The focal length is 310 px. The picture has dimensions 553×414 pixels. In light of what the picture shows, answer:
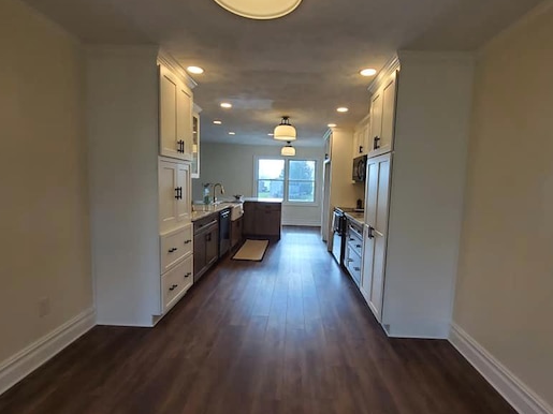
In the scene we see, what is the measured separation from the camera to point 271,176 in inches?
358

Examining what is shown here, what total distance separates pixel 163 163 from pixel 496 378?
3.05 metres

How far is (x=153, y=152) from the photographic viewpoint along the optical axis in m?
2.70

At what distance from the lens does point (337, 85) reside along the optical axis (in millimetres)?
3335

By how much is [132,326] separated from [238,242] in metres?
3.68

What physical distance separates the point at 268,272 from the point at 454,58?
11.1 ft

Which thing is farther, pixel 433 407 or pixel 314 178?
pixel 314 178

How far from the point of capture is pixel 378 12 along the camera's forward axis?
1913mm

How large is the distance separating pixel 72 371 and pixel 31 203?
117 cm

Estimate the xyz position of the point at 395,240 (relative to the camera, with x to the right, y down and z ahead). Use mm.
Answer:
(1031, 289, 2625)

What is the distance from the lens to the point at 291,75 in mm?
3079

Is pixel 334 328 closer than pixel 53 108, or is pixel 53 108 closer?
pixel 53 108

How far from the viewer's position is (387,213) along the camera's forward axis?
2.64 metres

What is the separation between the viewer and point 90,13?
2097 mm

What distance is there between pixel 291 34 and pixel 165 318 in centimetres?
270

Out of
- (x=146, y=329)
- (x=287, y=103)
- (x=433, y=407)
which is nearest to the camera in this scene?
(x=433, y=407)

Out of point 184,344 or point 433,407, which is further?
point 184,344

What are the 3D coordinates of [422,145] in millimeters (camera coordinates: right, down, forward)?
(1228, -518, 2537)

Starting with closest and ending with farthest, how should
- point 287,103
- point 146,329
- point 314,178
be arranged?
point 146,329
point 287,103
point 314,178

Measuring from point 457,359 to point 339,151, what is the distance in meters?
4.27

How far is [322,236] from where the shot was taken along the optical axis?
7.02m

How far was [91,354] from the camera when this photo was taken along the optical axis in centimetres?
238

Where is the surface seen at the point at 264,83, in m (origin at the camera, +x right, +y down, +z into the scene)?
(-0.12, -1.35, 3.34)
